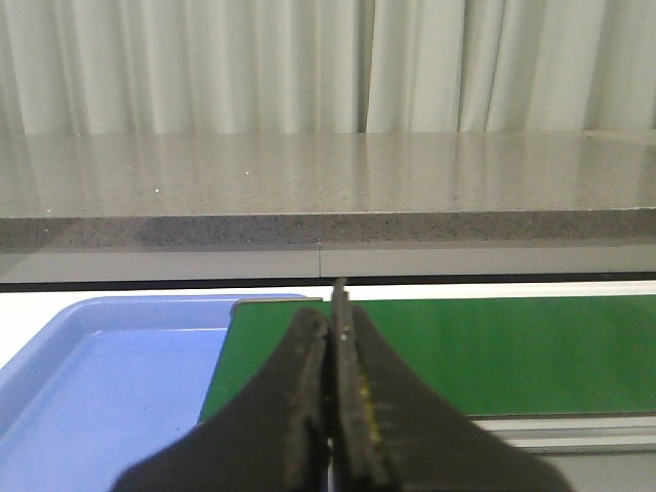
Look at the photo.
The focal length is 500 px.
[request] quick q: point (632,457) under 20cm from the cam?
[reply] No
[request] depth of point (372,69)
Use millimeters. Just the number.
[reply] 1037
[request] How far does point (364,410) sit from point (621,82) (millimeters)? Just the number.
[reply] 1206
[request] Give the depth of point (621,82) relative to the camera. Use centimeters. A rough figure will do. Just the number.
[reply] 106
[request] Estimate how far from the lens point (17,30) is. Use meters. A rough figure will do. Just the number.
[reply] 0.97
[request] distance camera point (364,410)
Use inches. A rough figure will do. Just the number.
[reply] 3
